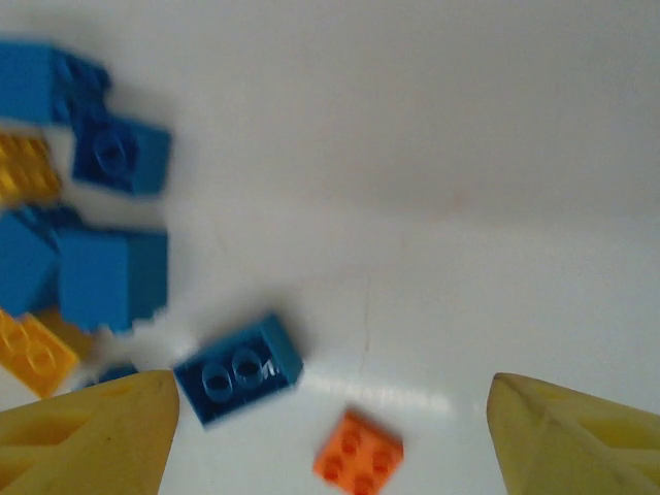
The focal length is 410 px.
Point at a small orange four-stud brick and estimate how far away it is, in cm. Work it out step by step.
Location: (360, 458)
Opposite edges: (328, 437), (389, 476)
Span in the image = √((389 − 328)² + (476 − 437)²) = 72 px
Physical span ≈ 3.1 cm
Depth = focal length × physical span / span in the image = 410 × 3.1 / 72 = 17.7 cm
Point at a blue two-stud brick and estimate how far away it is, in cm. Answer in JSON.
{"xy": [239, 367], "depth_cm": 17.2}
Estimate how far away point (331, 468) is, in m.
0.186
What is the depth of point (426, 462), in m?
0.187
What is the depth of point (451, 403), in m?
0.182
